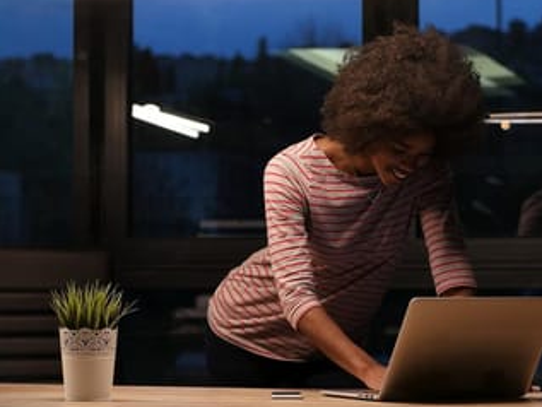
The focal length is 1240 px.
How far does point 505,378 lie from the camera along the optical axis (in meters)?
2.21

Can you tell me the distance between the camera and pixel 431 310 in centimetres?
199

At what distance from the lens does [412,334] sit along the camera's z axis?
2022 millimetres

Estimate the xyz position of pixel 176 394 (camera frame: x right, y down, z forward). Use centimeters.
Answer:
(-18, 36, 234)

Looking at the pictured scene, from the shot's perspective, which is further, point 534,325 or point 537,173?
point 537,173

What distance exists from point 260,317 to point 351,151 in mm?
448

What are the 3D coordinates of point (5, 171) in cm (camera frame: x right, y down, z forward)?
(-102, -12, 476)

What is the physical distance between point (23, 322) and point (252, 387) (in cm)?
67

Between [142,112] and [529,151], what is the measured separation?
1.39m

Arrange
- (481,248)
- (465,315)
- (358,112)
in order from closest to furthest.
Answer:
(465,315)
(358,112)
(481,248)

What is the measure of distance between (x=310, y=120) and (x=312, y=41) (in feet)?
0.93

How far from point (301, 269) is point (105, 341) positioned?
48cm

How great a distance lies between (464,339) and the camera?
207 centimetres

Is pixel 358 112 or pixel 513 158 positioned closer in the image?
pixel 358 112

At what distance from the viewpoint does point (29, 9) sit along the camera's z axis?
4621mm

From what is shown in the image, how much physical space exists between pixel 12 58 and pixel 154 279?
1038mm

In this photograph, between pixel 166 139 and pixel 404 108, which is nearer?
pixel 404 108

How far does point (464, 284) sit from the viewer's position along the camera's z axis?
105 inches

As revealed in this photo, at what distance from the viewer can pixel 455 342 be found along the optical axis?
6.80 feet

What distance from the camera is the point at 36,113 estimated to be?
461 centimetres

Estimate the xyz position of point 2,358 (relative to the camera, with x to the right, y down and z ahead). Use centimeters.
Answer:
(-67, 39, 310)

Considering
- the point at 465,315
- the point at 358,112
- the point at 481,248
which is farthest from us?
the point at 481,248

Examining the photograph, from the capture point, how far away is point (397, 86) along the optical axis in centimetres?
275
